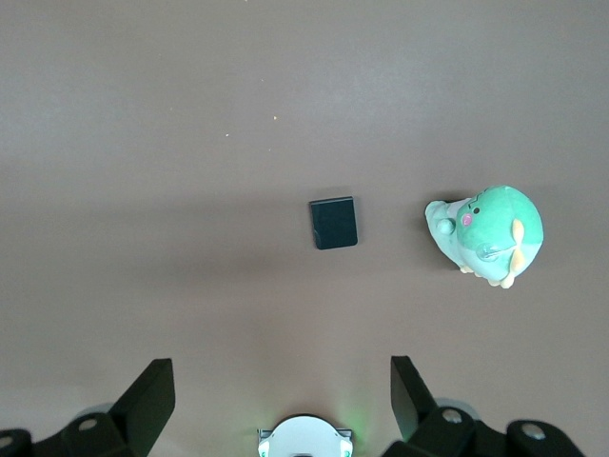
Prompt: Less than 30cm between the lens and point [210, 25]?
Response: No.

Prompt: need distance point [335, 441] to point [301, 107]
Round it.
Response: 62cm.

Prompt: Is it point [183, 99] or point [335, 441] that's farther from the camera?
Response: Point [335, 441].

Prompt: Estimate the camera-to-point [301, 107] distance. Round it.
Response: 58cm.

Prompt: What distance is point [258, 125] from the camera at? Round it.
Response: 59cm.

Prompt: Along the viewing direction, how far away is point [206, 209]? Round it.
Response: 63cm.

